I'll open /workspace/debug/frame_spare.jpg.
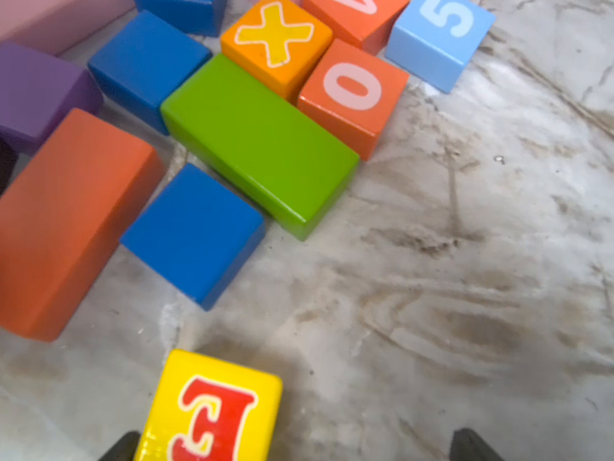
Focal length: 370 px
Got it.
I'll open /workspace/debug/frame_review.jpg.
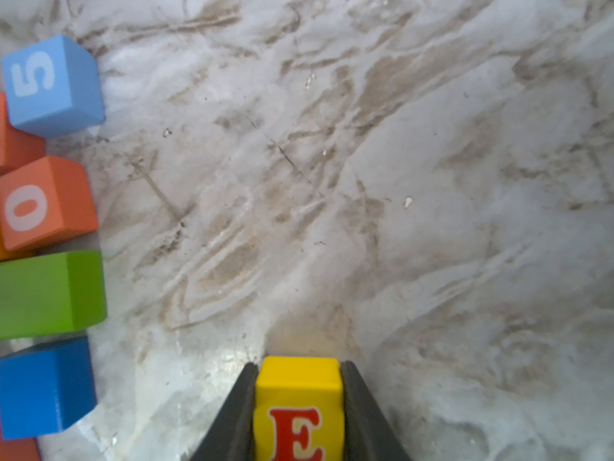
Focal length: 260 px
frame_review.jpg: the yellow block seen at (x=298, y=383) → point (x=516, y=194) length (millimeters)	97
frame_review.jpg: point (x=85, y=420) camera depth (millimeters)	111
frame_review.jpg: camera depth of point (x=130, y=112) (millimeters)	112
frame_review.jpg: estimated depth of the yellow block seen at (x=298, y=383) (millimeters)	81
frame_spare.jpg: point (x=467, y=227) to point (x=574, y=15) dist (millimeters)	117
